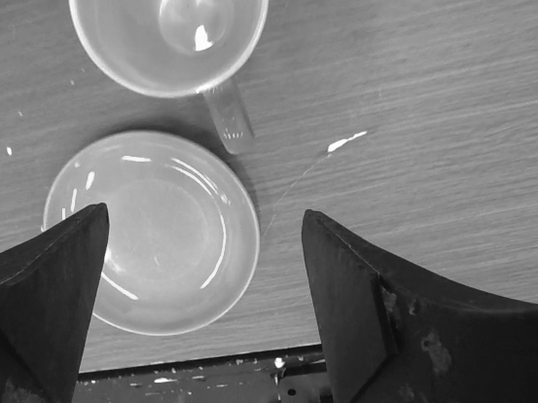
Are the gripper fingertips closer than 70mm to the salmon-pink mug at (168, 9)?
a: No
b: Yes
a
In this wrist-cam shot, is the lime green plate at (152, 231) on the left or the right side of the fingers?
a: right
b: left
b
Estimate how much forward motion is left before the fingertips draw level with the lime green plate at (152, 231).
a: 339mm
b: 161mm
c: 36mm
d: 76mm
d
